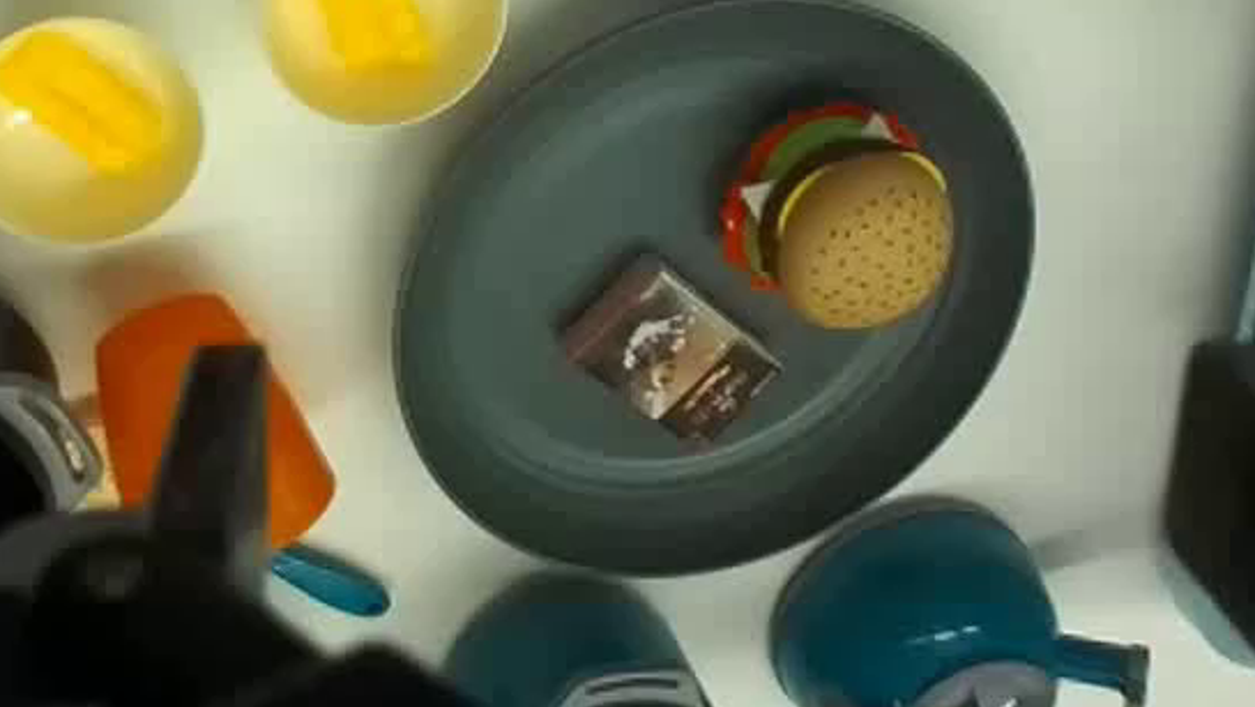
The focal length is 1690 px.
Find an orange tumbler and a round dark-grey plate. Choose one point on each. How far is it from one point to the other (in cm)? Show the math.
Orange tumbler: at (153, 344), depth ≈ 59.2 cm
Round dark-grey plate: at (581, 183), depth ≈ 62.9 cm
Gap in the image plane ≈ 16.4 cm
Depth gap = 62.9 - 59.2 = 3.7 cm
Total distance = √(gap in the image plane² + depth gap²) = √(16.4² + 3.7²) = 16.8 cm
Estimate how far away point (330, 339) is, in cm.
64.8
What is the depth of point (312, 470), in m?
0.590
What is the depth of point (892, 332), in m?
0.682
